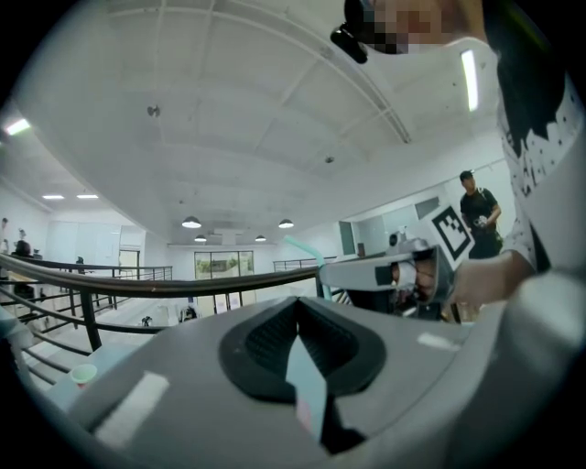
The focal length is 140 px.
Between pixel <412, 148> and pixel <232, 286>, the one more in the foreground is pixel <232, 286>.
In this photo, of pixel <409, 159> and pixel <363, 168>, the more distant one is pixel <363, 168>.
Relative to the camera, pixel <385, 157> sits at a depth of 8.8 ft.
Measured from the camera, pixel <352, 108> is 5.8 ft away.
As the crow flies, pixel <232, 286> to pixel <363, 168> is 12.3 ft.
